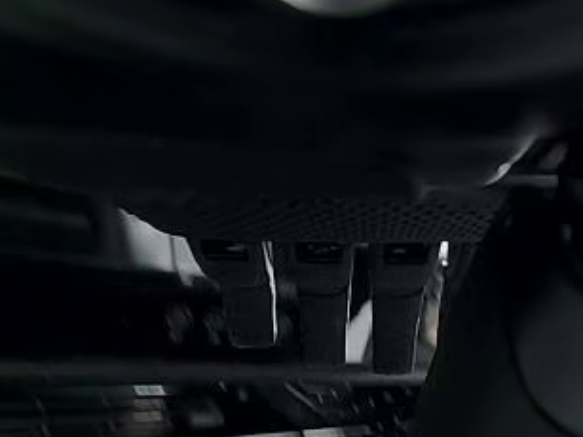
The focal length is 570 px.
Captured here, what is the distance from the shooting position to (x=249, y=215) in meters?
0.095

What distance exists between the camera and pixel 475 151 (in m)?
0.062

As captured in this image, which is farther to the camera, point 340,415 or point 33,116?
point 340,415

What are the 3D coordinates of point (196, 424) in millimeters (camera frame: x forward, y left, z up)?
(447, 75, -161)

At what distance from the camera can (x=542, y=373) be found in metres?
0.060

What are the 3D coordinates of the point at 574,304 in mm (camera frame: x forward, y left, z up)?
(58, -30, -9)

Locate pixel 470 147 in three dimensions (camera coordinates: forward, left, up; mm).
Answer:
(61, -19, 8)

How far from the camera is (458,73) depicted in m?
0.054

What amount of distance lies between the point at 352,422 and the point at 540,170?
0.492 m

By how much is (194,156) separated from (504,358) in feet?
0.140

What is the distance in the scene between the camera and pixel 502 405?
0.210ft

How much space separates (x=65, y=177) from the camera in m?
0.075

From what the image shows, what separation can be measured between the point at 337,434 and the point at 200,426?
0.132m

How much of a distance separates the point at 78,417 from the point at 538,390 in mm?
404

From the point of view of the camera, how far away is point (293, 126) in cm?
6.3

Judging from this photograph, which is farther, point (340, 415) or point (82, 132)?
point (340, 415)

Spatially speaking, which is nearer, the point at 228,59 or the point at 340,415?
the point at 228,59

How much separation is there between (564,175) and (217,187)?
42 millimetres

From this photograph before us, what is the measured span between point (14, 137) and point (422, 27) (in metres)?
0.045

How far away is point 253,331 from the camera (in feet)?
0.505

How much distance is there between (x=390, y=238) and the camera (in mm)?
97
